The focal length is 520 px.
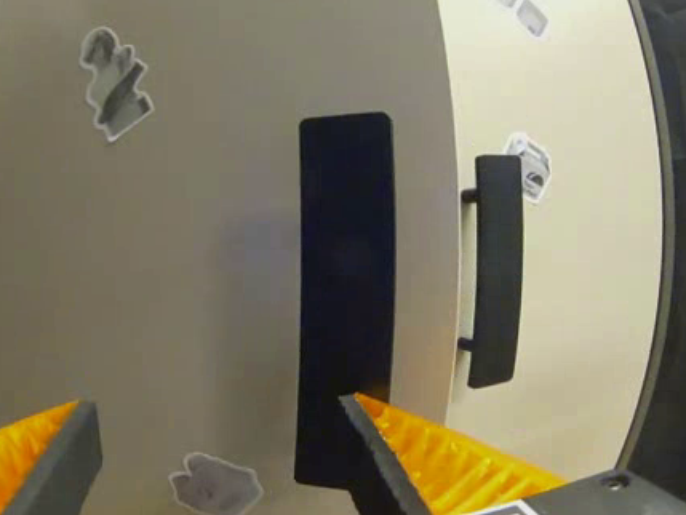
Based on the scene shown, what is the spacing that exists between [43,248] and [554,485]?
249mm

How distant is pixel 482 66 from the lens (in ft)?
1.032

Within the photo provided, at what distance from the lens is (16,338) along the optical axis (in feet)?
0.785

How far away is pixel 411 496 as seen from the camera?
10.2 cm

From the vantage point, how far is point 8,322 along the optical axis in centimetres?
24.0

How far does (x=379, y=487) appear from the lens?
0.369ft

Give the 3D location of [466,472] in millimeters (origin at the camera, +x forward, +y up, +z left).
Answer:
(111, -59, -32)

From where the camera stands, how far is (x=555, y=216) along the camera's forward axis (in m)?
0.349

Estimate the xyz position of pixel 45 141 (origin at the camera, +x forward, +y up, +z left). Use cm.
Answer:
(22.6, 6.5, 15.3)

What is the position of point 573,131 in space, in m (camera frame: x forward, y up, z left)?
(0.352, 0.096, -0.180)

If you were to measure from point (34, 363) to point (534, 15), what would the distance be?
431 millimetres

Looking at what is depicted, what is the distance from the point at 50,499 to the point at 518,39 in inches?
15.31

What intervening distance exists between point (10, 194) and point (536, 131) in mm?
341

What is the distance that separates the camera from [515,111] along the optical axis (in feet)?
1.074

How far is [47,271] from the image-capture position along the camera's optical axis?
0.232m

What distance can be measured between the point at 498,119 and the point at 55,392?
1.077 feet

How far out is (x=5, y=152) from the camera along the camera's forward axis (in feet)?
0.761

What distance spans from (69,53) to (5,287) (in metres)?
0.153
